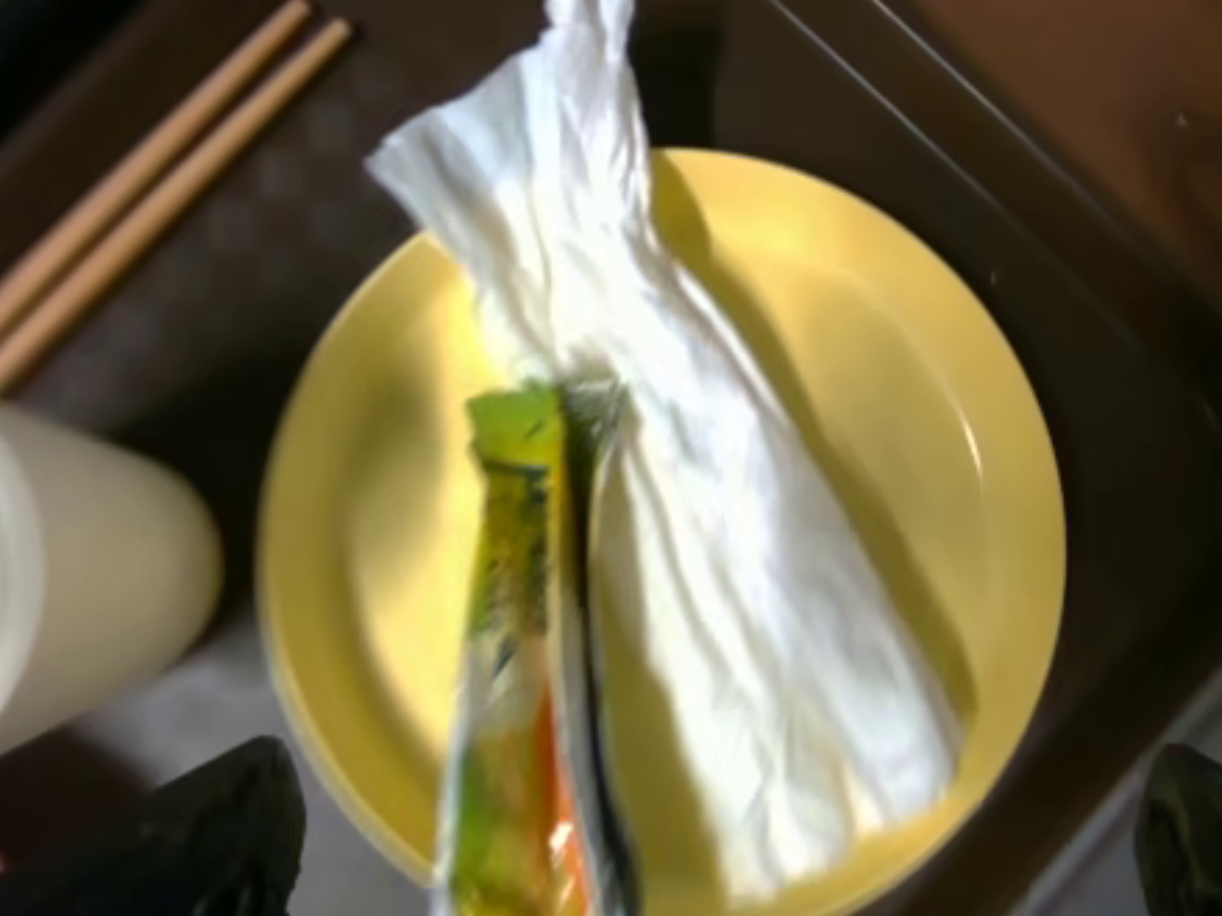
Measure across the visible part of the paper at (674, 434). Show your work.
Physical span ≈ 19.0 cm
Edges: (494, 72), (870, 827)
Span in the image = √((870 - 494)² + (827 - 72)²) = 843 px
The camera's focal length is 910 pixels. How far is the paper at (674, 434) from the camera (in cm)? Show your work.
Distance = focal length × physical span / span in the image = 910 × 19.0 / 843 = 20.5 cm
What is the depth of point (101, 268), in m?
0.221
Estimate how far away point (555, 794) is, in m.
0.200
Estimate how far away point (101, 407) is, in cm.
22.3
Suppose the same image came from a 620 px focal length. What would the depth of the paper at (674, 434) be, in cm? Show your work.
Distance = focal length × physical span / span in the image = 620 × 19.0 / 843 = 14.0 cm
